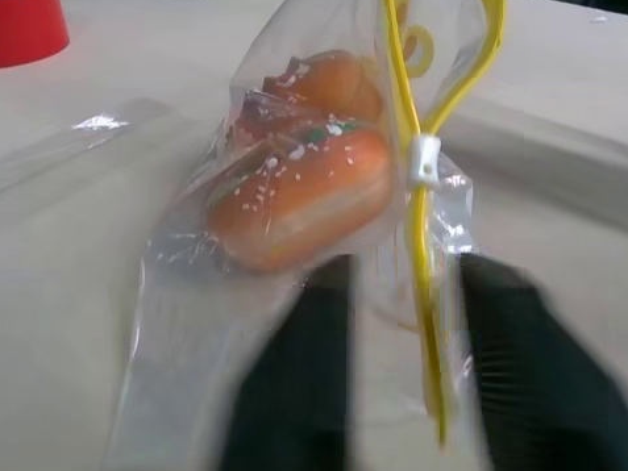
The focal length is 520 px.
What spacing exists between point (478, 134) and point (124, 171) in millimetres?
198

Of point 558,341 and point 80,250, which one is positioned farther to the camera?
point 80,250

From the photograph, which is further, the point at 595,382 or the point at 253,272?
the point at 253,272

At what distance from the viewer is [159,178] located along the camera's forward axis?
0.262 meters

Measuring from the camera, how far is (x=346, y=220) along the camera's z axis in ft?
0.605

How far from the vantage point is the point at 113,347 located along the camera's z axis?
17.5cm

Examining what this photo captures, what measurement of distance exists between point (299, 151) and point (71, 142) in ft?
0.534

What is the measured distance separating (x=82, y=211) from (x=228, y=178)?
0.273 ft

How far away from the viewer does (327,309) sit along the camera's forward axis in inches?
3.09

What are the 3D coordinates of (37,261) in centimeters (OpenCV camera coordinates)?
(-10.7, 1.0, 21.0)

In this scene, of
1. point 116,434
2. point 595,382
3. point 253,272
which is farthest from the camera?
point 253,272

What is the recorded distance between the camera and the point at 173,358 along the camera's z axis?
170 mm

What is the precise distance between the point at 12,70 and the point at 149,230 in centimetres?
22.0

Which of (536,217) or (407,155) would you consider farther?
(536,217)

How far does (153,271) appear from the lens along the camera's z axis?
8.01 inches

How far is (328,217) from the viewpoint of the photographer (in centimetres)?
18.3

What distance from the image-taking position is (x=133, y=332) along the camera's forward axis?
18.0 cm

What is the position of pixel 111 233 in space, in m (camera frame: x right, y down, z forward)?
(-0.084, -0.001, 0.225)

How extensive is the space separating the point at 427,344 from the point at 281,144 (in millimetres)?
110

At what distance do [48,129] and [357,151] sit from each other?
8.02 inches

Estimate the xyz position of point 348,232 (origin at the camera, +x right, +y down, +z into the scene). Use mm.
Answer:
(12, -1, 186)

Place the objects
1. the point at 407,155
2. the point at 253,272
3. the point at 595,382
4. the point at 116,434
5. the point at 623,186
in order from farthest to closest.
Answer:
1. the point at 623,186
2. the point at 253,272
3. the point at 116,434
4. the point at 407,155
5. the point at 595,382

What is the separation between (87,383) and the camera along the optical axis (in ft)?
0.537
